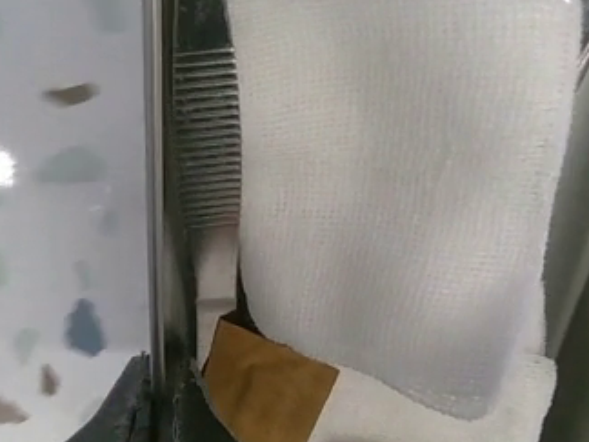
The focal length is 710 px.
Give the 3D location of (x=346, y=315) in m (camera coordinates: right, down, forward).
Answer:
(0.012, 0.022, 0.168)

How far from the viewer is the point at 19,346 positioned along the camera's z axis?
0.723 feet

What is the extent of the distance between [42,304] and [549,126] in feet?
0.504

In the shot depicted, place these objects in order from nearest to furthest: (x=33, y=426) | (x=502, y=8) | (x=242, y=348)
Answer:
(x=502, y=8) → (x=242, y=348) → (x=33, y=426)

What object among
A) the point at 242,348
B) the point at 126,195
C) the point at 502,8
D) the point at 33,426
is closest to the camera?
the point at 502,8

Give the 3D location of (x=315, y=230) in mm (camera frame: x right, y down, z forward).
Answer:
(4, 2, 161)

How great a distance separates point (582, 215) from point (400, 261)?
7.3 centimetres

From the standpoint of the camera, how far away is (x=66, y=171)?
205 mm

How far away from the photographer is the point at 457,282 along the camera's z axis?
0.166 metres

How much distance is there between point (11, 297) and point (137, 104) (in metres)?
0.073

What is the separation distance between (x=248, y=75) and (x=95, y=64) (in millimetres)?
66

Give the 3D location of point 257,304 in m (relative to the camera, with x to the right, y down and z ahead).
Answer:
(-0.009, 0.020, 0.168)

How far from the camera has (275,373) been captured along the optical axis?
0.569ft

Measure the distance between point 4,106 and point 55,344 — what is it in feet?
0.260

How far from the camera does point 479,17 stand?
0.150 metres

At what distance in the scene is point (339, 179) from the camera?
15.8 cm

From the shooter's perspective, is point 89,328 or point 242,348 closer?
point 242,348

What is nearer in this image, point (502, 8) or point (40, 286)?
point (502, 8)

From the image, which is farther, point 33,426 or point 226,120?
point 33,426

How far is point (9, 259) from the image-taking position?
20.9 cm

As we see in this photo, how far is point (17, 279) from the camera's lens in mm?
212

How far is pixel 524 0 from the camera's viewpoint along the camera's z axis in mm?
149

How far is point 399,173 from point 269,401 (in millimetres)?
64
